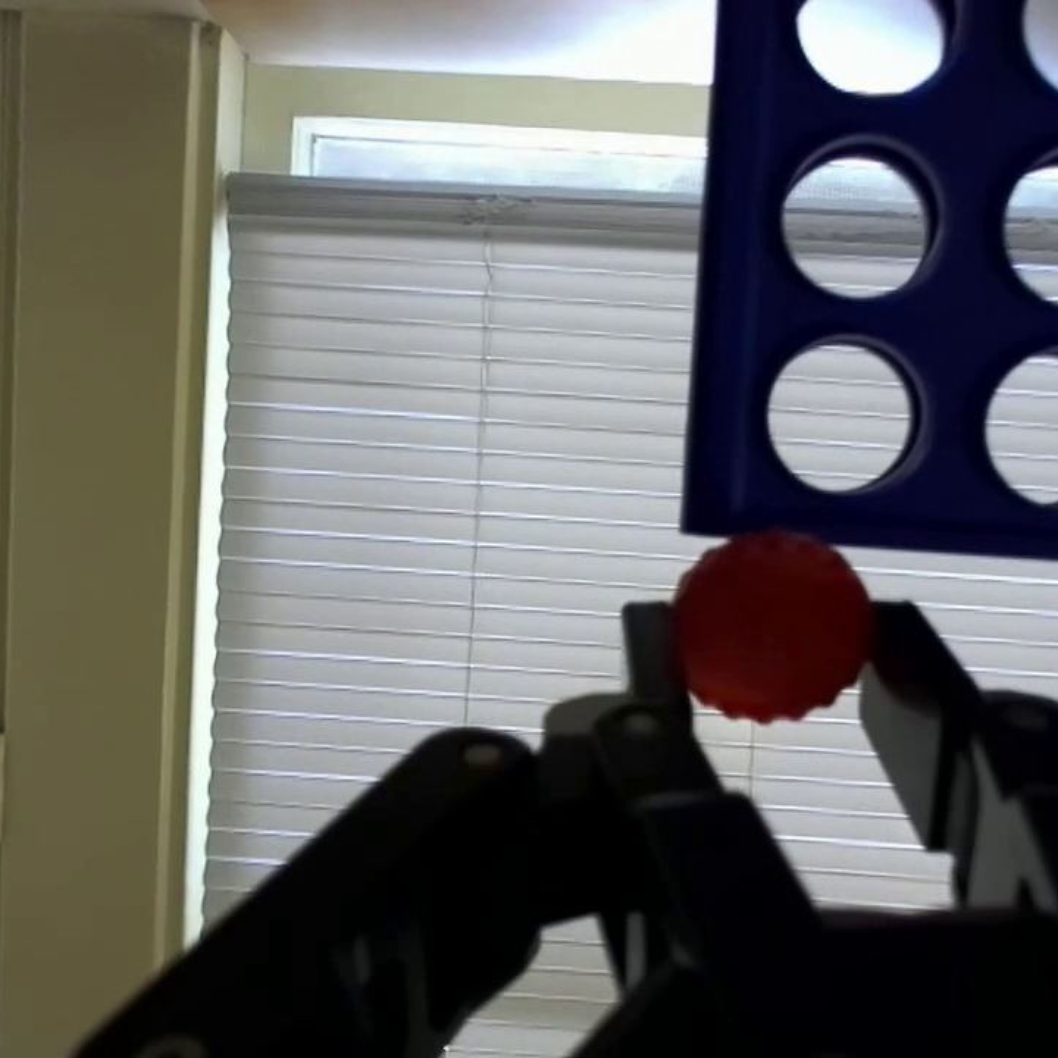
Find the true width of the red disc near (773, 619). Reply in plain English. The real-world width of the red disc near (773, 619) is close to 2.9 cm.
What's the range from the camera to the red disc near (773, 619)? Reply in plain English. The red disc near (773, 619) is at a depth of 15.6 cm.
